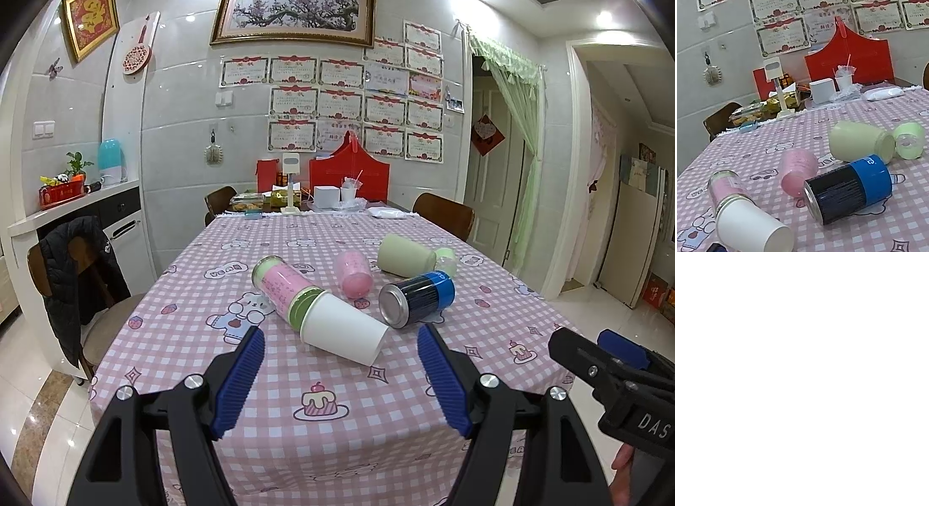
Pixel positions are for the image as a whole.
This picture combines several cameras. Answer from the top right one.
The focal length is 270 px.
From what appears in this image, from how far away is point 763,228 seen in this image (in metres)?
0.299

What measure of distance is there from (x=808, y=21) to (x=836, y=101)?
656 millimetres

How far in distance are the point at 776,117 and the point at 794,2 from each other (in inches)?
29.21

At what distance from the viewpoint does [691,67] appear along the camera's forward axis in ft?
5.121

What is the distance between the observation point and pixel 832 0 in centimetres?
141.9

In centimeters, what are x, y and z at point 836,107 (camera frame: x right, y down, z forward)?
(12.1, -7.0, 100.1)

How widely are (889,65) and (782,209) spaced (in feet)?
3.563

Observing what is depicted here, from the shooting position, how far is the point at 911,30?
143.2 centimetres

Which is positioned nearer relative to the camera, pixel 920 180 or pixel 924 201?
pixel 924 201

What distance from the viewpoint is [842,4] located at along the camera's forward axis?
1421 millimetres

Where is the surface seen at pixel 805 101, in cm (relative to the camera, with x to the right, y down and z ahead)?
(0.8, -11.5, 127.3)

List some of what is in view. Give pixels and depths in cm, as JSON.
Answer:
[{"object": "pink-and-green bottle", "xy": [727, 187], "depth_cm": 40.8}, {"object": "pale green cup", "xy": [858, 142], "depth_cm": 47.1}, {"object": "small green cup", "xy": [908, 140], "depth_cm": 46.1}, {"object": "black-and-blue can", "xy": [849, 188], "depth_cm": 34.2}, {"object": "pink cup", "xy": [797, 171], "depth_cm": 43.6}, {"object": "white paper cup", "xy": [753, 231], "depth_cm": 29.9}]

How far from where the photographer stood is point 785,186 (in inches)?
17.50

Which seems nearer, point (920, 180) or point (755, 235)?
point (755, 235)

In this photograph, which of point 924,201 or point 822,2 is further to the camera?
point 822,2

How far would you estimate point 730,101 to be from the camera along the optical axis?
1.607m

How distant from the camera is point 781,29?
1.479m

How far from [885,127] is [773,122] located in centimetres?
48.0
